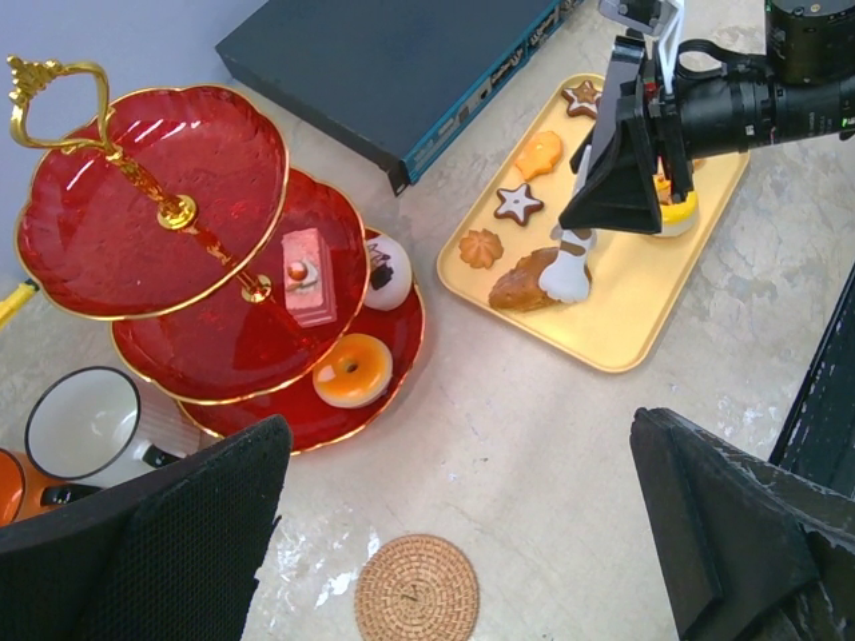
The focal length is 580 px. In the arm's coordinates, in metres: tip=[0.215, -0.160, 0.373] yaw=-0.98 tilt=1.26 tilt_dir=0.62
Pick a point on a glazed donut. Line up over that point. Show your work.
Glazed donut: pixel (352, 377)
Spot straight below the gripper: (522, 536)
Offset right in the image ≈ -0.144 m
Offset up in the image ≈ 0.125 m
Image right, in the arm's axes = (cos(yaw), sin(yaw)) = (cos(-0.98), sin(-0.98)) = (0.557, -0.830)
Image up, in the arm's axes = (-sin(yaw), cos(yaw)) = (0.830, 0.557)
Move = offset right × image right + offset up × image up = -0.144 × (0.557, -0.830) + 0.125 × (0.830, 0.557) = (0.024, 0.189) m
New position = tip + move = (0.215, -0.160) + (0.024, 0.189) = (0.239, 0.029) m
Length of the move = √(0.024² + 0.189²) = 0.191 m
Lined up before moving (within 0.02 m)? 0.191 ≥ 0.02, so no
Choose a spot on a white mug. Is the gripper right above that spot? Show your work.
White mug: pixel (103, 419)
Spot straight below the gripper: (522, 536)
Offset right in the image ≈ -0.328 m
Offset up in the image ≈ 0.079 m
Image right, in the arm's axes = (cos(yaw), sin(yaw)) = (cos(-0.98), sin(-0.98)) = (0.557, -0.830)
Image up, in the arm's axes = (-sin(yaw), cos(yaw)) = (0.830, 0.557)
Move = offset right × image right + offset up × image up = -0.328 × (0.557, -0.830) + 0.079 × (0.830, 0.557) = (-0.117, 0.316) m
New position = tip + move = (0.215, -0.160) + (-0.117, 0.316) = (0.098, 0.156) m
Length of the move = √((-0.117)² + 0.316²) = 0.337 m
Lined up (within 0.02 m)? 0.337 ≥ 0.02, so no
